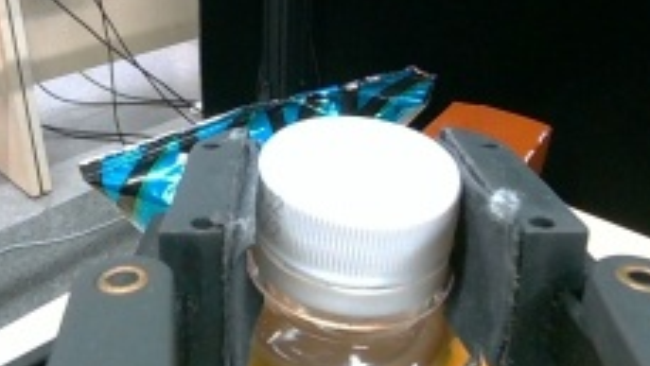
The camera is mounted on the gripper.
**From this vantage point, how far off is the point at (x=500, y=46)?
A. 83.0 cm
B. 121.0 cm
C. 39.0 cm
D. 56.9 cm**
B

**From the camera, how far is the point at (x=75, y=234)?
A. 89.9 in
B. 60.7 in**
B

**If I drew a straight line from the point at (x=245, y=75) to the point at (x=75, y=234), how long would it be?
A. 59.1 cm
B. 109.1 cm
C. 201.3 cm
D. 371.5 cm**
A

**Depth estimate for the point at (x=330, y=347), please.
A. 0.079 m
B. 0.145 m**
A

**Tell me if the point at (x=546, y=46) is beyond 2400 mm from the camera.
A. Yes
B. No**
B

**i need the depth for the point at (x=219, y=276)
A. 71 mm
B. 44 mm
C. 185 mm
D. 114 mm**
A

